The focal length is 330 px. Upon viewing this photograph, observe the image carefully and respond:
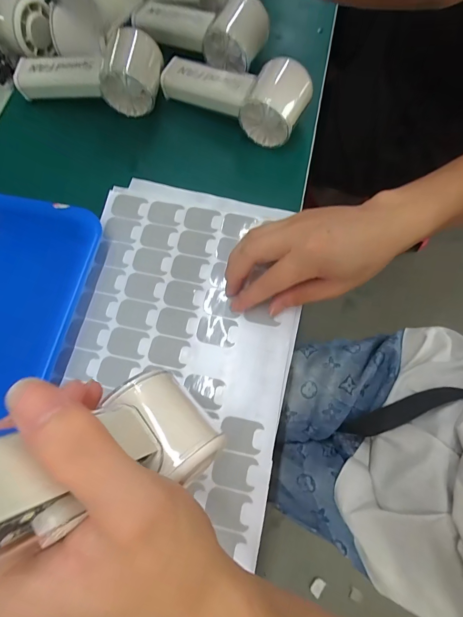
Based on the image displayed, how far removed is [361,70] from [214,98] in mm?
285

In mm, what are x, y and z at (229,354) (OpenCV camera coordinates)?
(-1, 40, 284)

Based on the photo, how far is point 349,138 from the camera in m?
0.601

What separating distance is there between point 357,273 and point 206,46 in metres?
0.300

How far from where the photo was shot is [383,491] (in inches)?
13.84

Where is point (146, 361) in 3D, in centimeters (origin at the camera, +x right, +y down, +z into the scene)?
(-7.2, 4.5, 28.4)

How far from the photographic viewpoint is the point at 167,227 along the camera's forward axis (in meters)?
0.323

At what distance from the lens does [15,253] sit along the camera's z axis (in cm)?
32.1

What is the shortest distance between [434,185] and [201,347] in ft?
0.787

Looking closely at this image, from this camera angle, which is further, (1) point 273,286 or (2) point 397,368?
(2) point 397,368

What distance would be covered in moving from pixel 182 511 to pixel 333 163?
66.5 centimetres

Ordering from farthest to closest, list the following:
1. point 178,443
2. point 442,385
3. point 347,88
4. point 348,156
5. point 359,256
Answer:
point 348,156, point 347,88, point 442,385, point 359,256, point 178,443

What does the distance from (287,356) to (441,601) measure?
12.13 inches

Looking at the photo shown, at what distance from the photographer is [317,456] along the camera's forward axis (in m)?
0.407

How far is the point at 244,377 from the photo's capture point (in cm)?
28.0

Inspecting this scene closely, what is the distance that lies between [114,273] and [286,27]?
36.6cm

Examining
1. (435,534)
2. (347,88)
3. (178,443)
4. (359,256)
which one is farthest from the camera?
(347,88)

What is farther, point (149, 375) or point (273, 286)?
point (273, 286)

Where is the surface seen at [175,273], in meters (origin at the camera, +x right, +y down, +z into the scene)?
(-0.052, -0.033, 0.309)

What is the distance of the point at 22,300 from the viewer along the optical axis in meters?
0.313

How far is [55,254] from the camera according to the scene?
318 mm

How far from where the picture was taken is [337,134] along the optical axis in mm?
598

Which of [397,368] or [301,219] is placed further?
[397,368]
